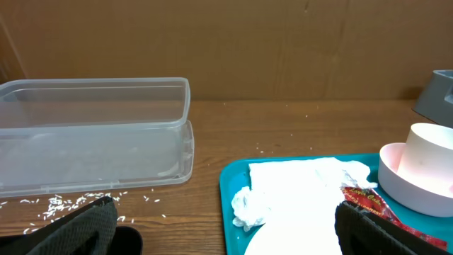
**Question:** to get to the teal tray seen at column 434, row 226, which way does the gripper go and how far on each axis
A) right by 26.2 cm, down by 16.4 cm and forward by 13.3 cm
B) right by 26.2 cm, up by 16.4 cm and forward by 13.3 cm
C) left by 26.2 cm, down by 16.4 cm and forward by 13.3 cm
D) left by 26.2 cm, up by 16.4 cm and forward by 13.3 cm
**Answer:** A

**Question:** I'm aiming for the white bowl seen at column 428, row 202: left or right from here?
A) right
B) left
**Answer:** A

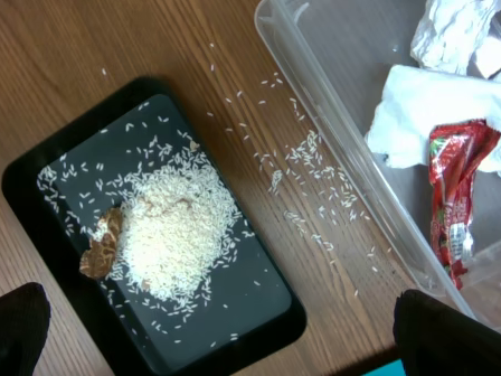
**Question:** to get to the black tray seen at column 253, row 309, which way does the gripper go and how far on each axis
A) right by 2.9 cm, up by 20.5 cm and forward by 19.5 cm
B) left by 2.9 cm, up by 20.5 cm and forward by 19.5 cm
C) right by 2.9 cm, down by 20.5 cm and forward by 19.5 cm
D) left by 2.9 cm, down by 20.5 cm and forward by 19.5 cm
**Answer:** C

**Question:** I'm aiming for the red wrapper seen at column 462, row 142: left or right from here?
A) left
B) right
**Answer:** B

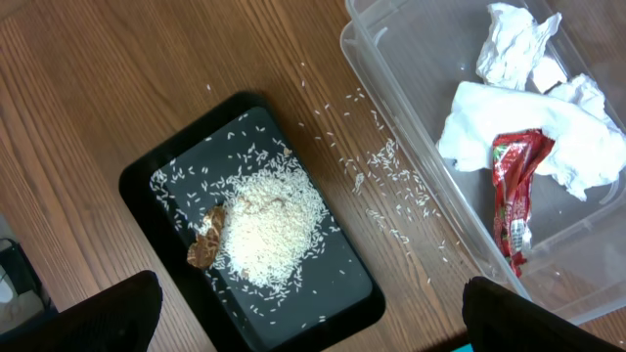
**Question:** to get to the black tray seen at column 346, row 299, which way does the gripper go and how far on each axis
A) right by 3.7 cm, down by 21.1 cm and forward by 19.1 cm
B) right by 3.7 cm, up by 21.1 cm and forward by 19.1 cm
C) left by 3.7 cm, down by 21.1 cm and forward by 19.1 cm
D) left by 3.7 cm, up by 21.1 cm and forward by 19.1 cm
**Answer:** A

**Question:** I'm aiming for the red wrapper seen at column 522, row 148: left or right from here?
A) right
B) left
**Answer:** A

